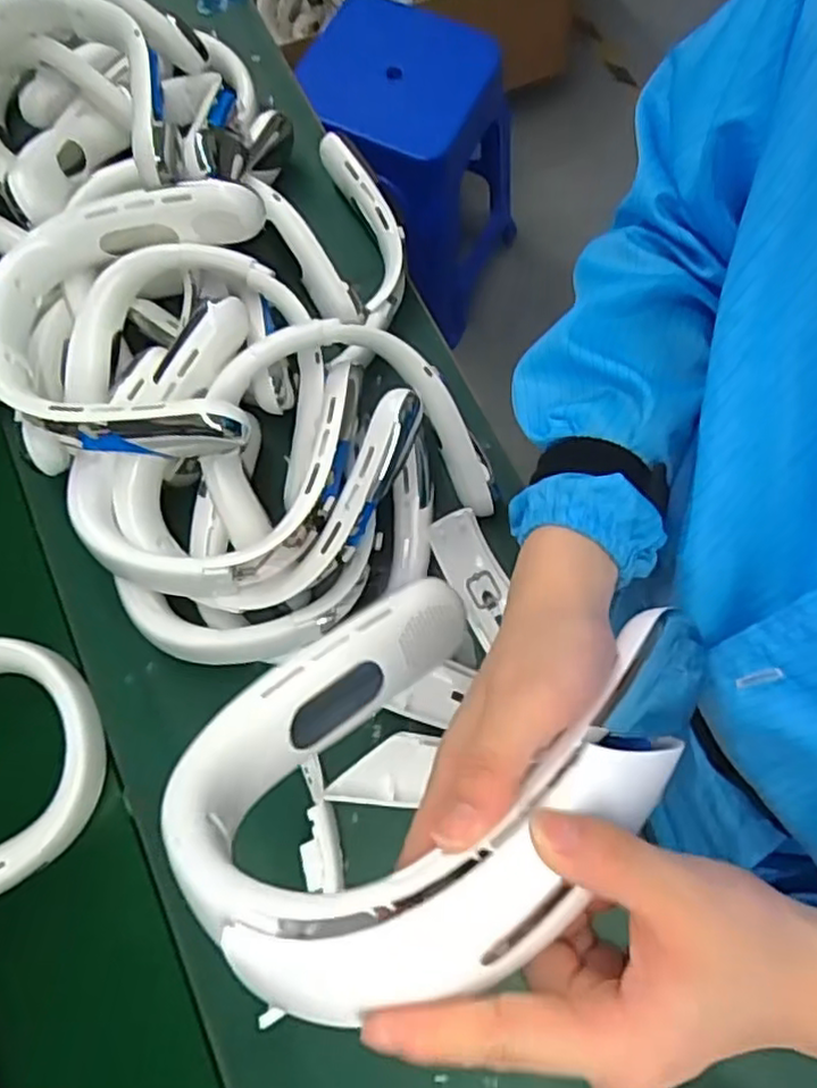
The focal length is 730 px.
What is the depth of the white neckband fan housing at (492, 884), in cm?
30.8
